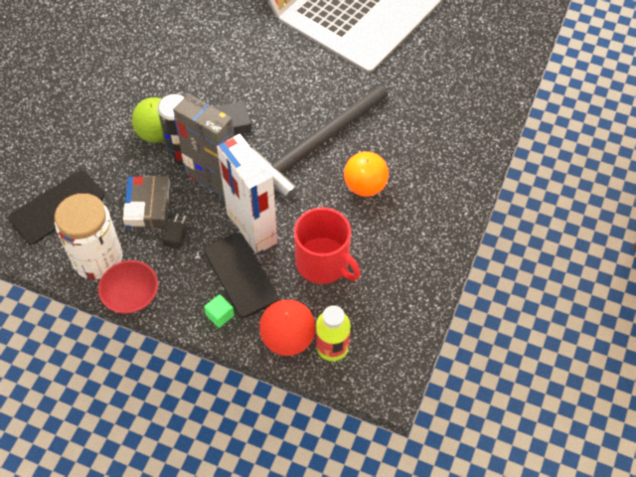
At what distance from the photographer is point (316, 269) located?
1.45 meters

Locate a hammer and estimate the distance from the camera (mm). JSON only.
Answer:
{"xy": [318, 141], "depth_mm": 1608}

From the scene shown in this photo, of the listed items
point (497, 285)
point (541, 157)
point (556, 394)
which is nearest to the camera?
point (556, 394)

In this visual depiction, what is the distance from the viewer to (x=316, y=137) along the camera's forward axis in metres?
1.61

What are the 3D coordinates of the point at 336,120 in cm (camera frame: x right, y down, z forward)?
(3.2, -20.6, 162.6)

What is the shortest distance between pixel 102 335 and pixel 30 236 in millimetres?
743

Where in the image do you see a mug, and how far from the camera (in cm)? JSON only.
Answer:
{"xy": [322, 239], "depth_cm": 152.4}

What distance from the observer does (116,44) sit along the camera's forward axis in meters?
1.75

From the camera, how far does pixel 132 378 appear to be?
2.17 m

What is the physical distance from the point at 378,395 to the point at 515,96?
0.64 metres

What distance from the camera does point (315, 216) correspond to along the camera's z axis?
4.814 feet

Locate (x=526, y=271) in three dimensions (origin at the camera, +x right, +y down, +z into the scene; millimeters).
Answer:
(520, 83, 2318)

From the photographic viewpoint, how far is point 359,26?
1761 mm

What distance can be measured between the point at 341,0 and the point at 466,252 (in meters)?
0.59

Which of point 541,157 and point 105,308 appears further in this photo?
point 541,157

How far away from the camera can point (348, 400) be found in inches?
54.45

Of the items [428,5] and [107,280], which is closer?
[107,280]

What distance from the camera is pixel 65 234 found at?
1381mm

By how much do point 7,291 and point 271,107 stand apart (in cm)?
98.8
